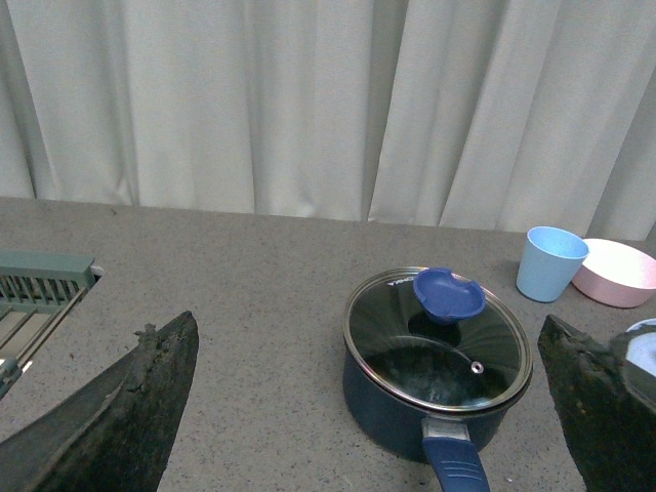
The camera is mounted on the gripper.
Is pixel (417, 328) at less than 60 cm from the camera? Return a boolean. true
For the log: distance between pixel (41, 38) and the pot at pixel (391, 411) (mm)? 661 mm
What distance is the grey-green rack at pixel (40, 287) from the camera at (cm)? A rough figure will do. 58 cm
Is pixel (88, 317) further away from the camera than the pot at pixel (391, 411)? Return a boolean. true
